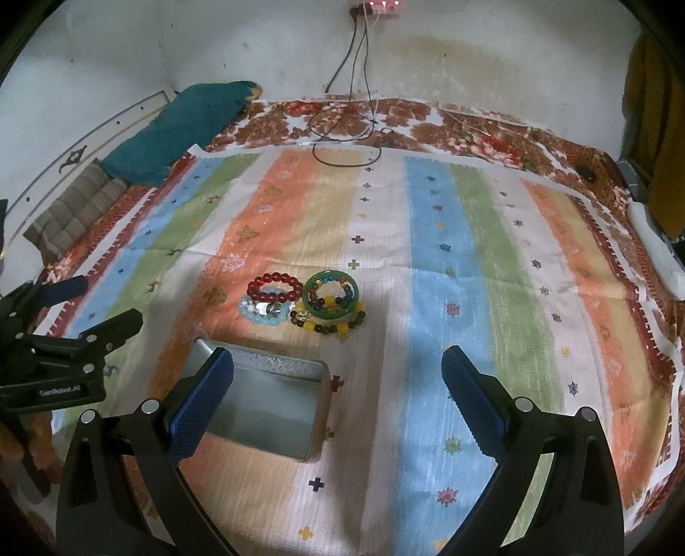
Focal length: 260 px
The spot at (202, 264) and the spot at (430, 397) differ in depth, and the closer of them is the spot at (430, 397).
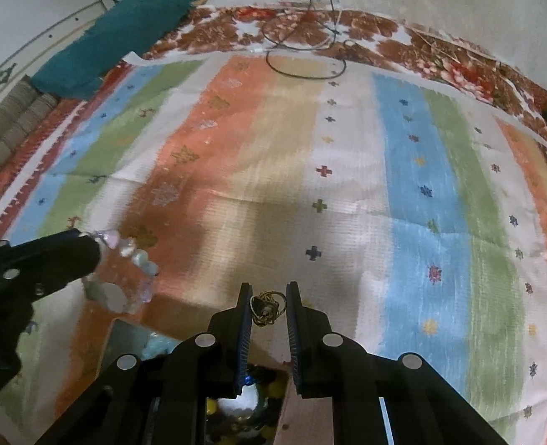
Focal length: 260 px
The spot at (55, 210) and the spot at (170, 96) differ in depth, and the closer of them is the spot at (55, 210).
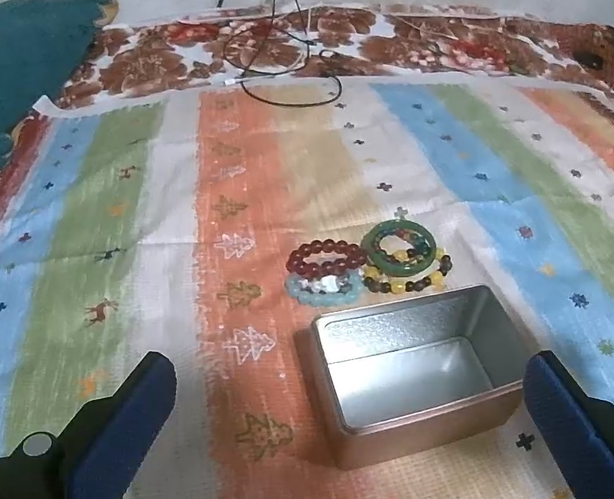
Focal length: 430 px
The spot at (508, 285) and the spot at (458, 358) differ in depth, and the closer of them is the spot at (458, 358).
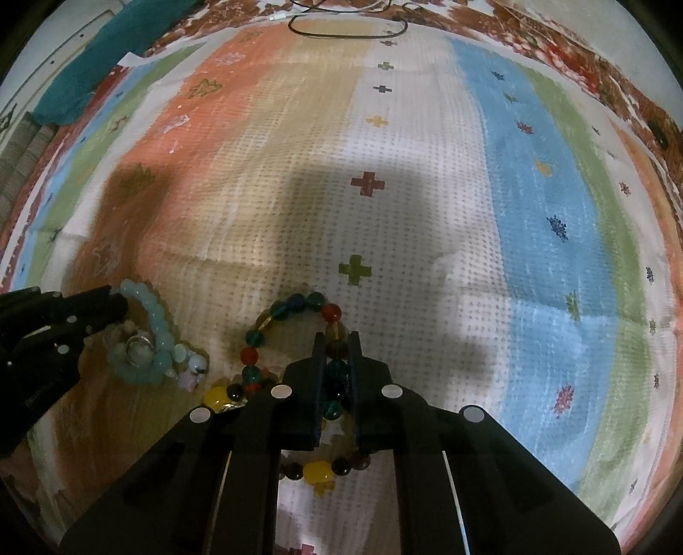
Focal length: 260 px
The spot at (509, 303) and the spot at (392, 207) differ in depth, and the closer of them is the spot at (509, 303).
